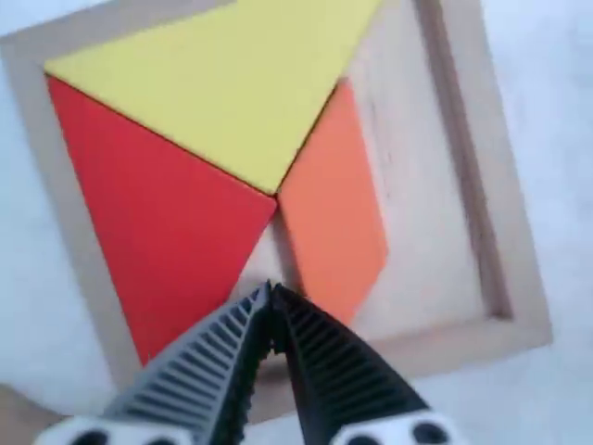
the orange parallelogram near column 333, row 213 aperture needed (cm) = 2.6
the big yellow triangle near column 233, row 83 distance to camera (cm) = 11.0
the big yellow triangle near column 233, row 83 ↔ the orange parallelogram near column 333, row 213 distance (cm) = 4.3
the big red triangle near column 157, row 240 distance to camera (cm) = 11.5
